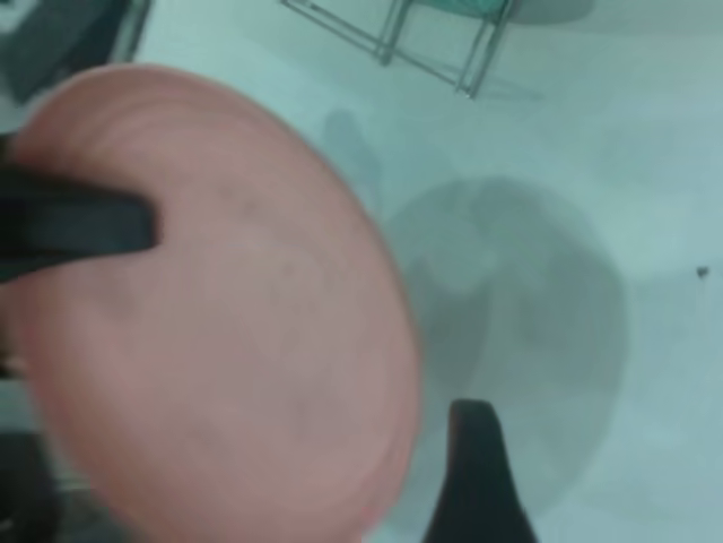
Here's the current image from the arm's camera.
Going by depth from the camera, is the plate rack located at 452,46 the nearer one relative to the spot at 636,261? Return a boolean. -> False
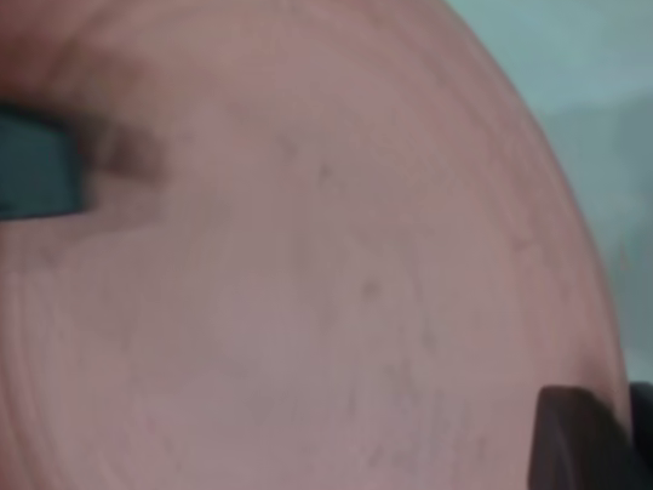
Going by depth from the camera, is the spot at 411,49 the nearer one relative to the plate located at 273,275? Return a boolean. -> True
